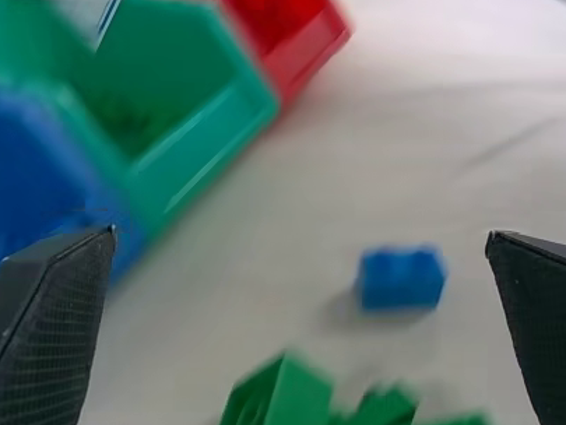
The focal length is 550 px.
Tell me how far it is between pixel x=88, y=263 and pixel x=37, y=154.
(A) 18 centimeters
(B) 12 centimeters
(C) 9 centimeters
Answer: B
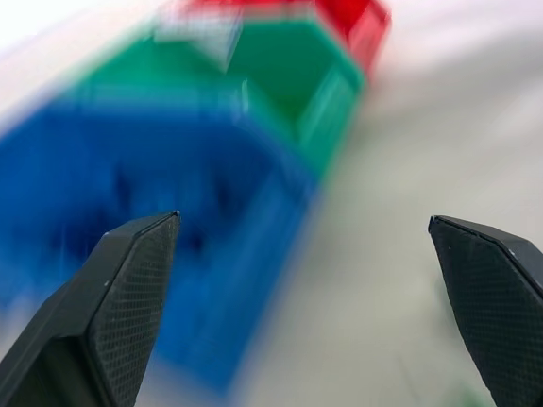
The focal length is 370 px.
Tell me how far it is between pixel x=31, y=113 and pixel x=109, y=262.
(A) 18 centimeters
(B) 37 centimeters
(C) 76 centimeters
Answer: A
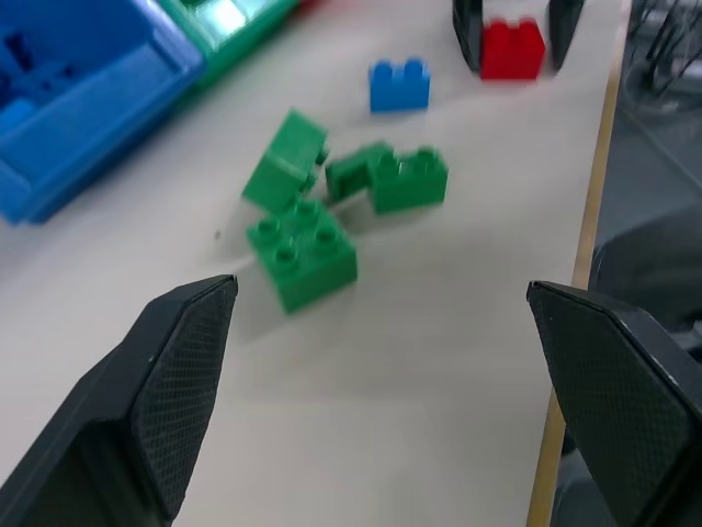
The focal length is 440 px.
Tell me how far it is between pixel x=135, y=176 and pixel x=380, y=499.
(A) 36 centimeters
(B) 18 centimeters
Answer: B
